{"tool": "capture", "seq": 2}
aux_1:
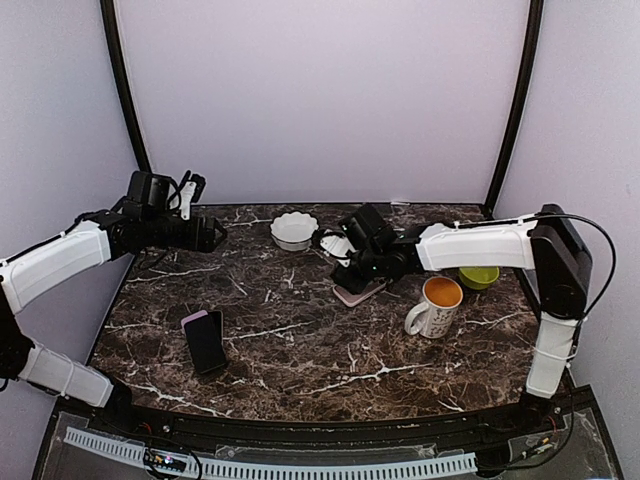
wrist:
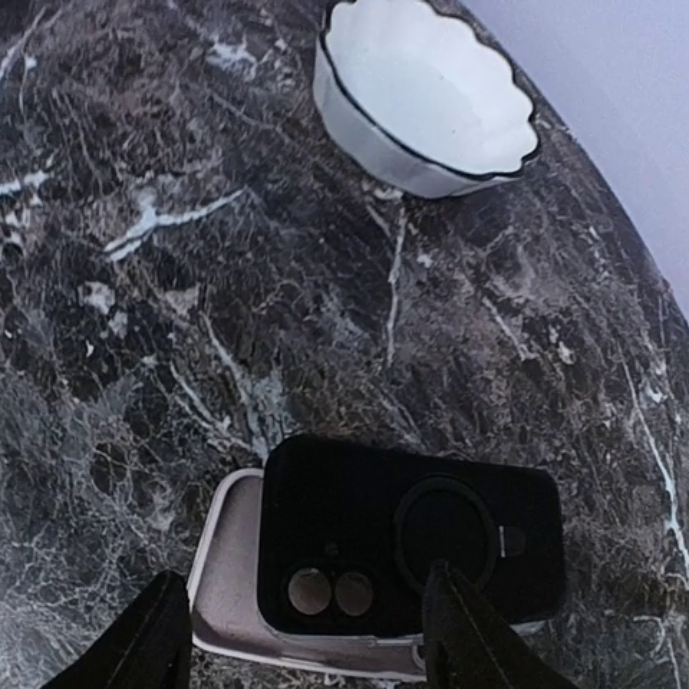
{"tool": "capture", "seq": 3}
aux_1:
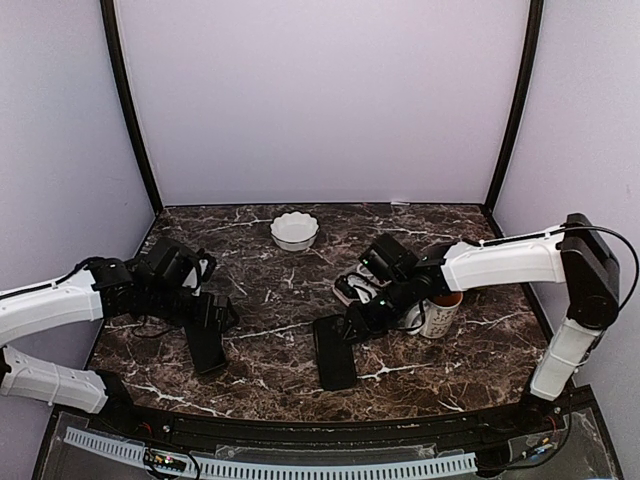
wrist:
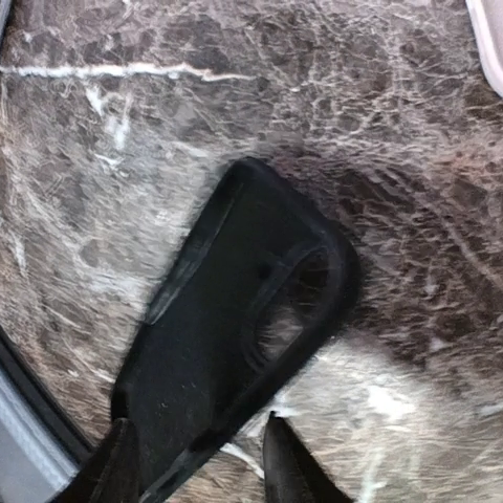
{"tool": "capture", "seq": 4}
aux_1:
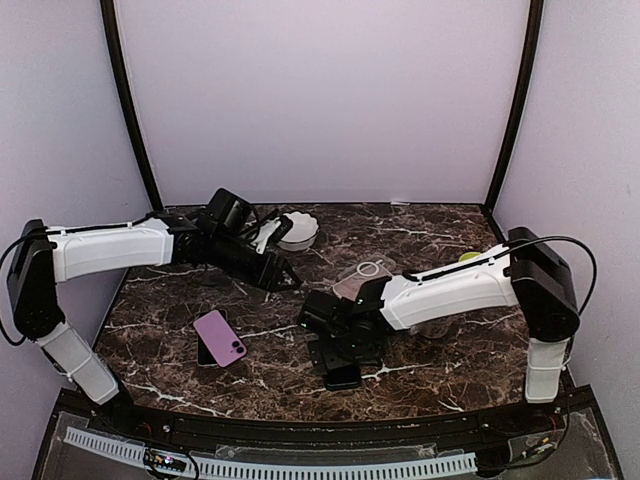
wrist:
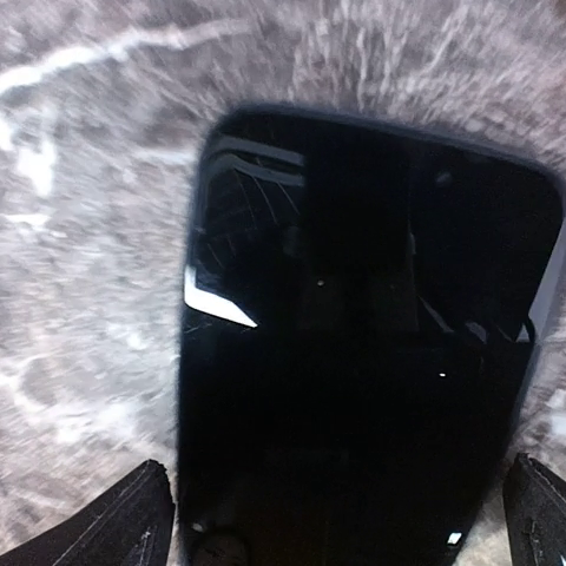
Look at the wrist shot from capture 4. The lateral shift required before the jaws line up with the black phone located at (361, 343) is 5 mm to the right.
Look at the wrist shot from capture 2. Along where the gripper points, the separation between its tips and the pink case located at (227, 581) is 57 mm.
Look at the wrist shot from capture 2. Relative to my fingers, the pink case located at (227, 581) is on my left.
